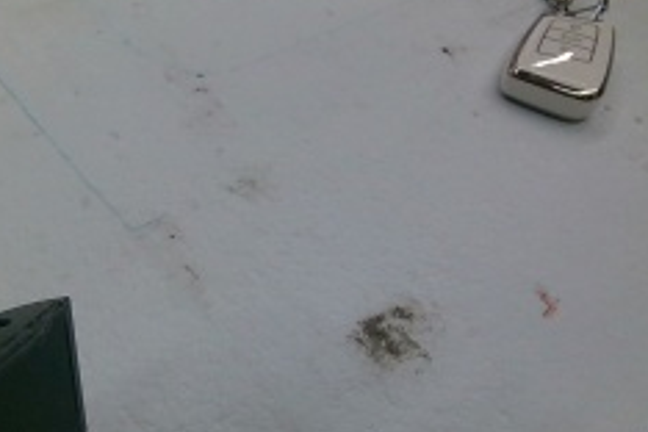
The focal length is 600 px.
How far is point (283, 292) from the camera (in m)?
0.19
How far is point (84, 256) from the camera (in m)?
0.19
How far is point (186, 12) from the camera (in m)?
0.27
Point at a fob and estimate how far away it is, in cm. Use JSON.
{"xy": [563, 62], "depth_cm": 25.3}
